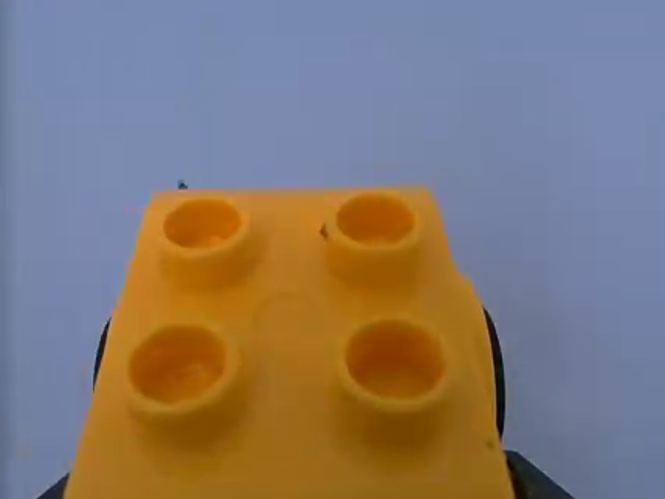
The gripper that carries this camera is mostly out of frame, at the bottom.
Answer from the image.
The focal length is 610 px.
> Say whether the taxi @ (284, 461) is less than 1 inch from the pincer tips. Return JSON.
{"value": false}
